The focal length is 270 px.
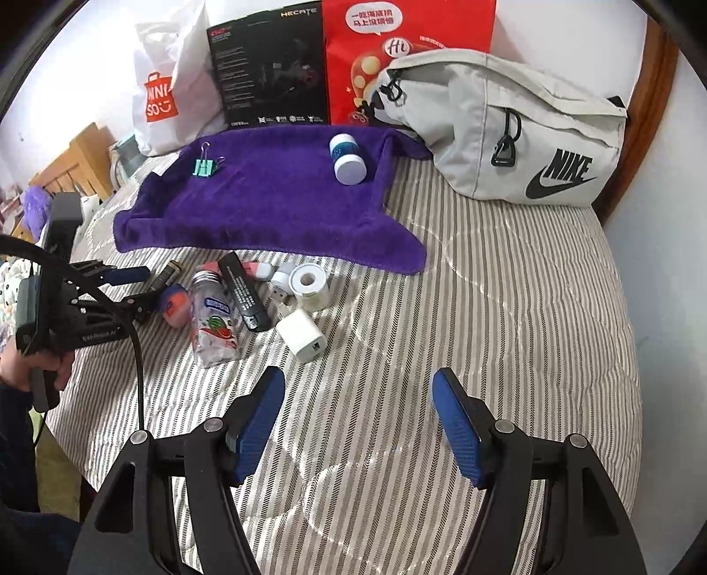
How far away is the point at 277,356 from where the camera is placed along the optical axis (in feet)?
0.682

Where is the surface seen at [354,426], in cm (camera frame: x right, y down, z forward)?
(-0.3, 9.0, 18.1)

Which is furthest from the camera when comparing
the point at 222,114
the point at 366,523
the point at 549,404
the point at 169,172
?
the point at 222,114

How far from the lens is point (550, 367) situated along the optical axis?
19.6cm

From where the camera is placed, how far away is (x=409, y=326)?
0.718 ft

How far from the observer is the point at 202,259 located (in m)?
0.260

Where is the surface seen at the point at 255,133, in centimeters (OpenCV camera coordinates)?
(-15.9, -25.8, 34.0)

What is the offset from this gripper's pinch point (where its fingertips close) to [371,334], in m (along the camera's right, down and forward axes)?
(0.009, -0.010, 0.087)

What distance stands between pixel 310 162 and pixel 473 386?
32.6 centimetres

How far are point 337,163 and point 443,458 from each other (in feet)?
0.998

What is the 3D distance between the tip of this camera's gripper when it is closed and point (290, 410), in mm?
89

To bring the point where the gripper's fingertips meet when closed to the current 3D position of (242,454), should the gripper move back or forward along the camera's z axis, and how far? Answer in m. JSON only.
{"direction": "back", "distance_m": 0.063}

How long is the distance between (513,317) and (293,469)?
224mm

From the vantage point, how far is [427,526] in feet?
0.462

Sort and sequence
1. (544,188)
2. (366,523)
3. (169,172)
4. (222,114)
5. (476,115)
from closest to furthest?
(366,523), (476,115), (544,188), (169,172), (222,114)

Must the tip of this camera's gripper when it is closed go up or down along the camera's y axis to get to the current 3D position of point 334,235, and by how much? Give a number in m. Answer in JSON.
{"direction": "up", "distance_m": 0.092}

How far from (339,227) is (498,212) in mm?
205

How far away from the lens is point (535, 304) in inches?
8.95

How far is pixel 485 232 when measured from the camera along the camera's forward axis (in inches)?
10.70

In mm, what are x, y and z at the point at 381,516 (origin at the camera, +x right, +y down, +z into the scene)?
(16, 151, 147)

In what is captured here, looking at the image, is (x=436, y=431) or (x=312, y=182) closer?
(x=436, y=431)

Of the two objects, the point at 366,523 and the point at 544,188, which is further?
the point at 544,188

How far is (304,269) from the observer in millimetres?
214

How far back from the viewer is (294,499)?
6.04 inches

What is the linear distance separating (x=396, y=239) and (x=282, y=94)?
0.356 m

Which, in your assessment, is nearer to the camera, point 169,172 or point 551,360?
point 551,360

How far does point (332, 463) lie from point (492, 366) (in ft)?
0.480
